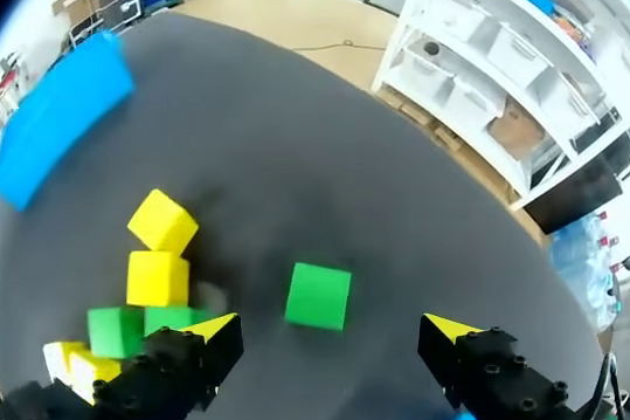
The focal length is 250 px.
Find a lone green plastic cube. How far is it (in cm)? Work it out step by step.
Position in the image: (318, 297)
Opposite edges: (313, 326), (323, 267)
Span in the image = √((323 - 313)² + (326 - 267)²) = 60 px
Real span ≈ 2.9 cm
Depth = focal length × real span / span in the image = 250 × 2.9 / 60 = 12.1 cm
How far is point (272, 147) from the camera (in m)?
0.18
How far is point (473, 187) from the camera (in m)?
0.20
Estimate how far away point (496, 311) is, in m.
0.16
